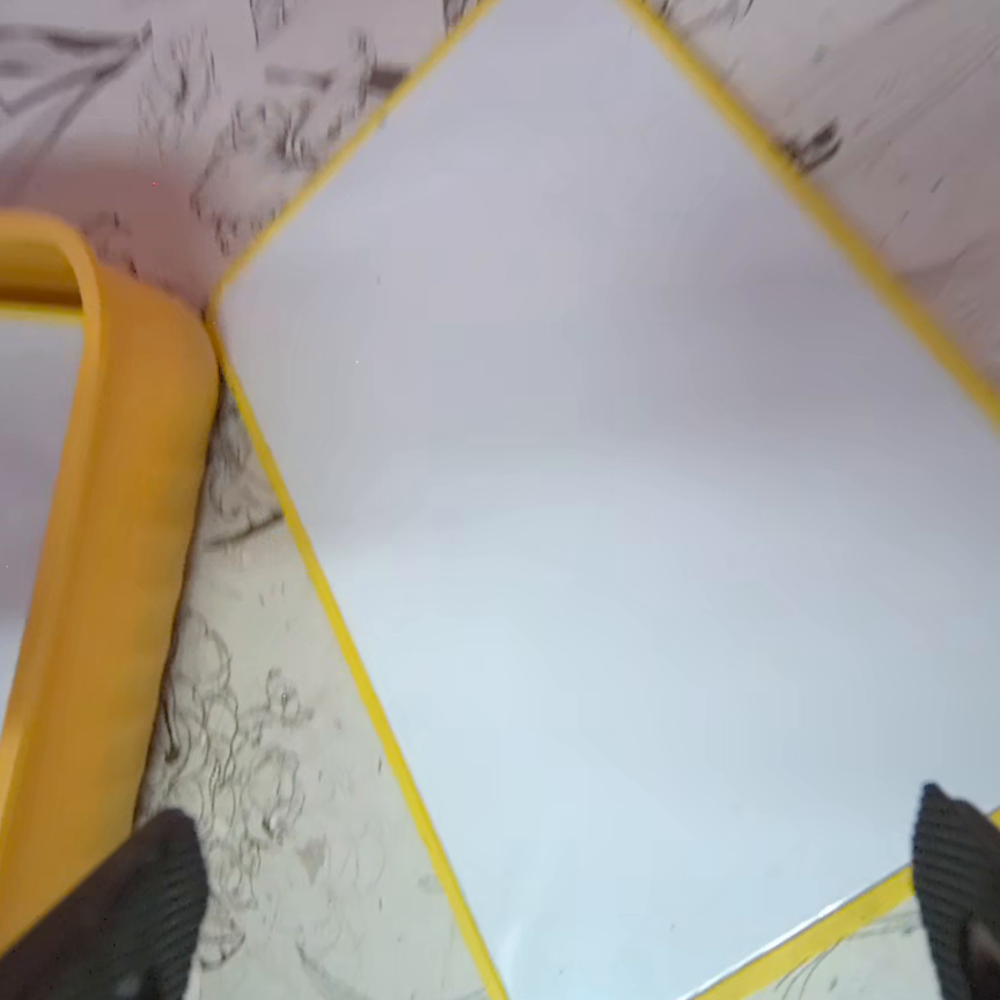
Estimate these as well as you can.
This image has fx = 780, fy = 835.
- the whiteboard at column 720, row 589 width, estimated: 210 mm
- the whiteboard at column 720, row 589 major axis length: 301 mm
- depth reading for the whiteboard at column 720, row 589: 231 mm
